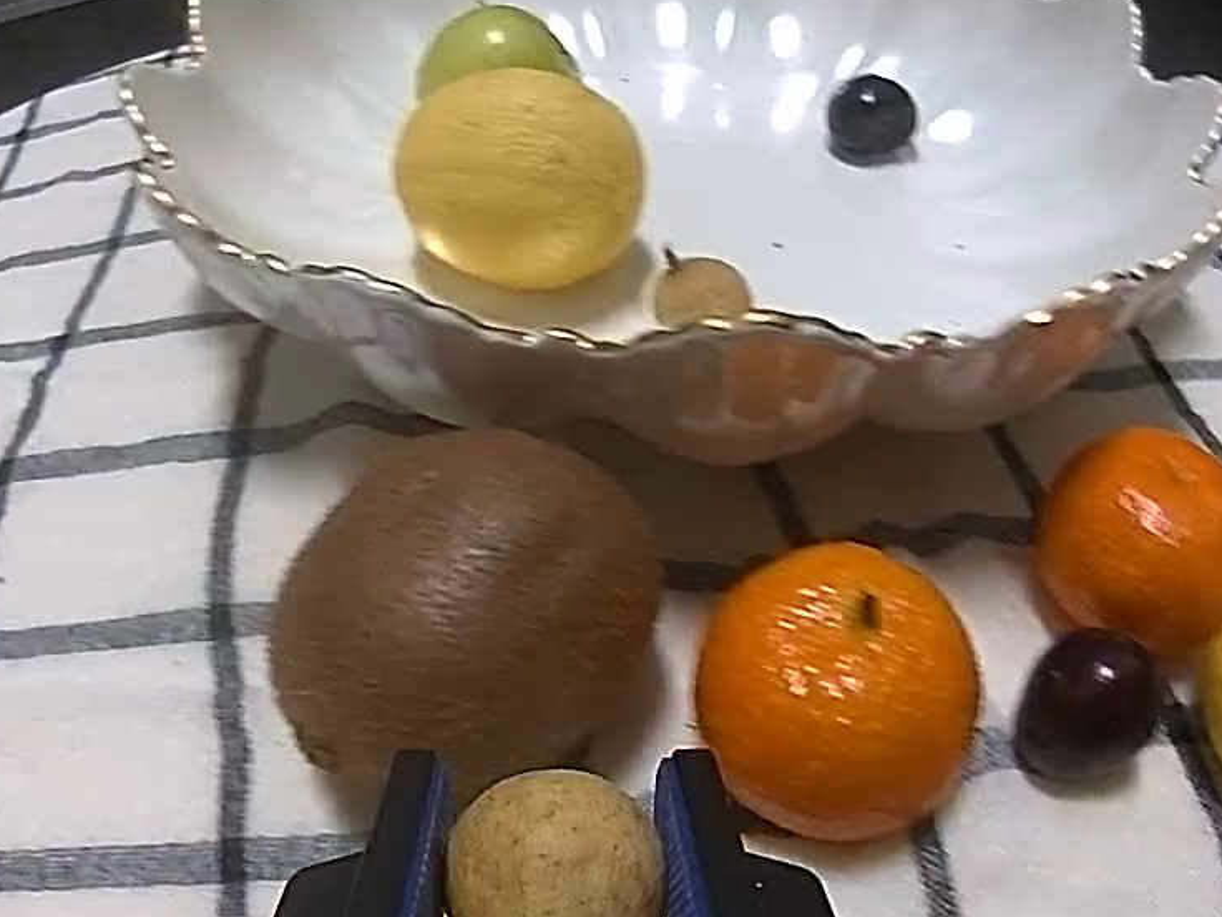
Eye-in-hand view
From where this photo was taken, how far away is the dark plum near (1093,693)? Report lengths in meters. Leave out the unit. 0.153
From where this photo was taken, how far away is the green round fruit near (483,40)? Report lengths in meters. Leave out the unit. 0.264
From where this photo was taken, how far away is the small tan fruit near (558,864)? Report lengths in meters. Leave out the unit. 0.103
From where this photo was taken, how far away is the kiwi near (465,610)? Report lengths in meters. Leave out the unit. 0.142
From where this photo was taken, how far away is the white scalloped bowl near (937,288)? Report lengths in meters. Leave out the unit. 0.248
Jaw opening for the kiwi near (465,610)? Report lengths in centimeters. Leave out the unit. 6.3
